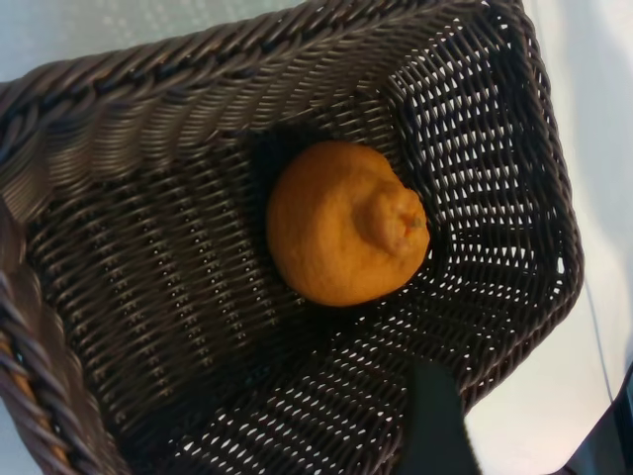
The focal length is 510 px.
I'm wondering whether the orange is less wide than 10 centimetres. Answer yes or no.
Yes

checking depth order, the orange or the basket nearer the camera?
The basket

